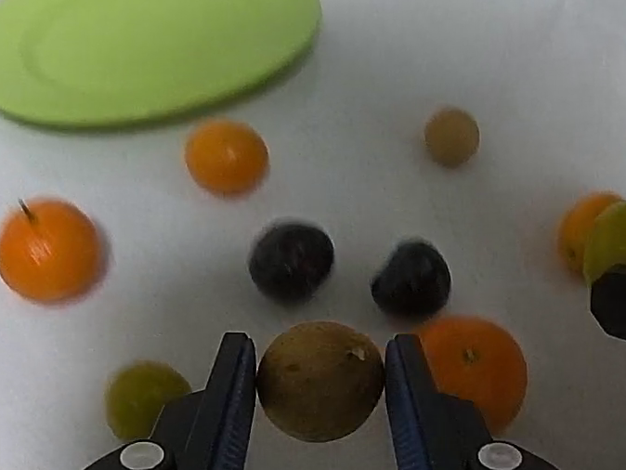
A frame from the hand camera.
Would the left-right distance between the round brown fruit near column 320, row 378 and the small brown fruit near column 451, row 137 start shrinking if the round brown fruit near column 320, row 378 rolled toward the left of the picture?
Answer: no
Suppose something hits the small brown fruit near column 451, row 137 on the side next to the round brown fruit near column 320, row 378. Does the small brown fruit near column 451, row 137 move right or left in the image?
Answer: right
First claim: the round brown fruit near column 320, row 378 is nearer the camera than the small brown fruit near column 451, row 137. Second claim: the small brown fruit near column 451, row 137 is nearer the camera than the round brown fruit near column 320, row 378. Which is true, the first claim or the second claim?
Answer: the first claim
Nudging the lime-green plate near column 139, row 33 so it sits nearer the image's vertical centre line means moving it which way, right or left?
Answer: right
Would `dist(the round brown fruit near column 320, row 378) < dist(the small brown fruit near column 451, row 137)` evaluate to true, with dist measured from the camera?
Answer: yes
